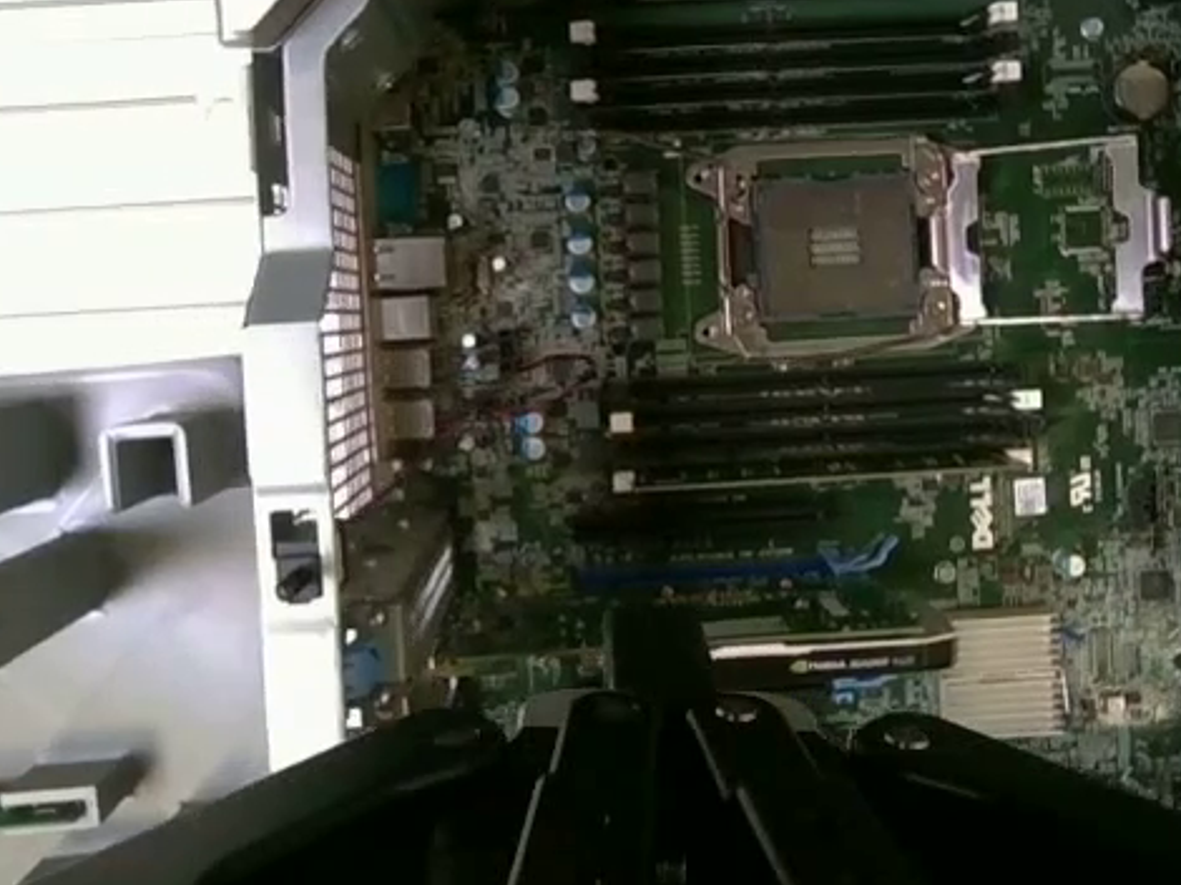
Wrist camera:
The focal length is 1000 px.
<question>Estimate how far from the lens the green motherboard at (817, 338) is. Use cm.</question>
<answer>The camera is 35.8 centimetres from the green motherboard at (817, 338).</answer>
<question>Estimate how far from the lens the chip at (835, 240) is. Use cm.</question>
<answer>The camera is 35.6 centimetres from the chip at (835, 240).</answer>
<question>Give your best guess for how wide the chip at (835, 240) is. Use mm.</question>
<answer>Close to 58 millimetres.</answer>
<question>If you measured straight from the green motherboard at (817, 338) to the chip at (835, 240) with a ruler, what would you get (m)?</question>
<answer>Just about 0.036 metres.</answer>
